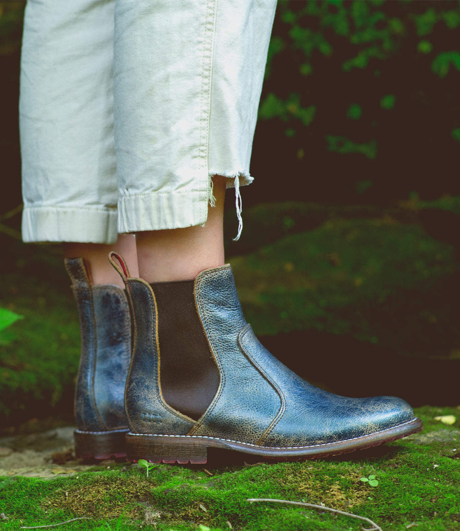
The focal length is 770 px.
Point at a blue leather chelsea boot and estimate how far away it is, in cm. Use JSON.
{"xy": [231, 385], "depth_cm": 70.3}
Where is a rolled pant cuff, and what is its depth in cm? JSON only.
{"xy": [70, 225], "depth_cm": 78.8}
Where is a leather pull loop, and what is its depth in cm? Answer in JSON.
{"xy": [78, 272], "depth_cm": 81.5}
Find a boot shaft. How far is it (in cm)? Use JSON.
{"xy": [100, 350], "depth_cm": 80.9}
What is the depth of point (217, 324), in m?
0.708
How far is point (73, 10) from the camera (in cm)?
78.2
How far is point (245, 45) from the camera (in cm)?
67.4
